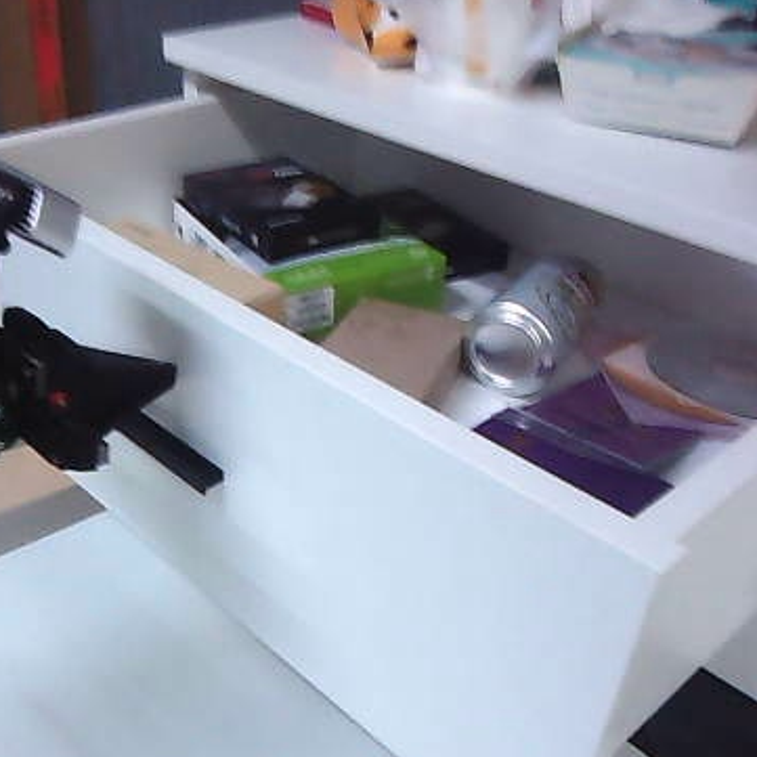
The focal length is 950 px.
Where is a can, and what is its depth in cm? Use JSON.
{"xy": [529, 328], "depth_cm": 62.3}
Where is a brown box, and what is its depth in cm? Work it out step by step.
Location: (407, 347)
Edge pixels: (349, 315), (458, 369)
Size in pixels = √((458 - 349)² + (369 - 315)²) = 122 px
True size ≈ 8.6 cm
Depth = focal length · true size / size in pixels = 950 · 8.6 / 122 = 67.0 cm
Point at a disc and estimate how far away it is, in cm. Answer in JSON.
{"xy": [743, 378], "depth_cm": 59.4}
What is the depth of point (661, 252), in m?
0.664
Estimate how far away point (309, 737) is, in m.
0.622
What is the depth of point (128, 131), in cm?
74.4
